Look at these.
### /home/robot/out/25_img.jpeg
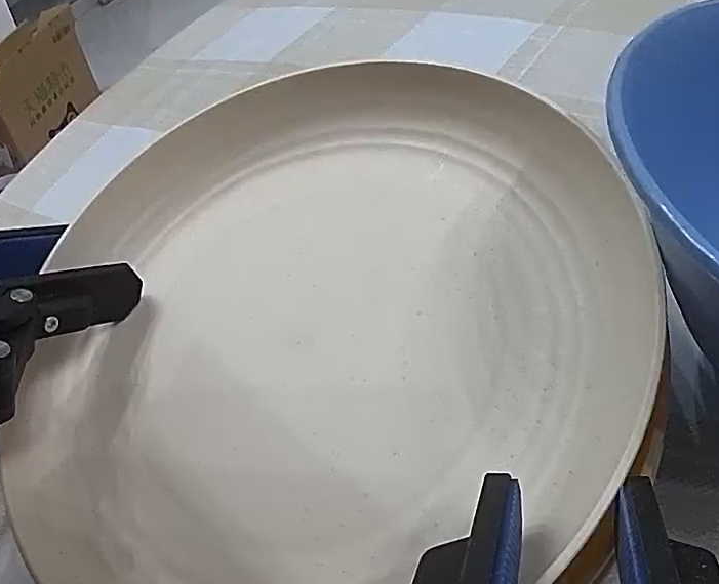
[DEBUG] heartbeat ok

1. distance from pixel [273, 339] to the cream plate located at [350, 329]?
0.027 m
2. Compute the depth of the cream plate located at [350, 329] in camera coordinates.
0.194 m
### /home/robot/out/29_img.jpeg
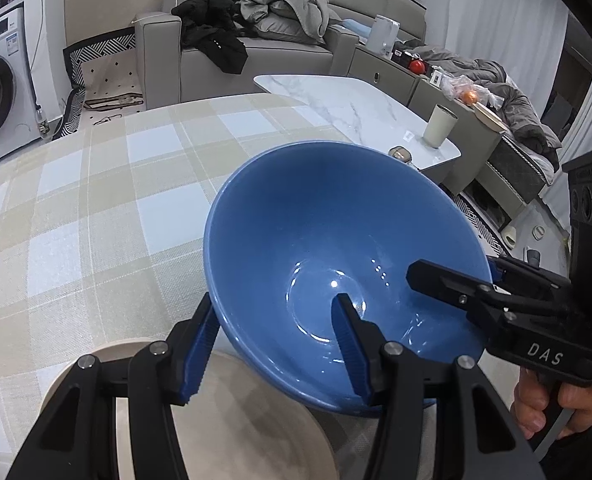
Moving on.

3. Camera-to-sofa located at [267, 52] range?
1.554 m
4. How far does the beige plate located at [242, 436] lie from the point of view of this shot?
0.160 m
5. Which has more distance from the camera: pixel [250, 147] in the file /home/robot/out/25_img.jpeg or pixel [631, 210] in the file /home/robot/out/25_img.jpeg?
pixel [250, 147] in the file /home/robot/out/25_img.jpeg
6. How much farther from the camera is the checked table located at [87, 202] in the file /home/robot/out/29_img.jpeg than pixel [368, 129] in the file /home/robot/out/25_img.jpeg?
0.044 m
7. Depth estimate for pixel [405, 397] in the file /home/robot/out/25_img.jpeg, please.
0.176 m
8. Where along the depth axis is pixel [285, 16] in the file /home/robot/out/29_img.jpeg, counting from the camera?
1.577 m
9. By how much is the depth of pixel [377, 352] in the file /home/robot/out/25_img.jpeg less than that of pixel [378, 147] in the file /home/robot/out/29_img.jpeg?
0.616 m
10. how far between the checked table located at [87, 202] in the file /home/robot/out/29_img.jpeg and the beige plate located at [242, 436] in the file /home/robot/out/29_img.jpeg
0.342 m
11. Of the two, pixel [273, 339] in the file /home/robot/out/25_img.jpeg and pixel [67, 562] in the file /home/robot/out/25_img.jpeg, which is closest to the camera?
pixel [67, 562] in the file /home/robot/out/25_img.jpeg
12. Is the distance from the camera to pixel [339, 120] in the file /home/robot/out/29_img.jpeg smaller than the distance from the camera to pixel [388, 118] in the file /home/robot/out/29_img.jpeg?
yes
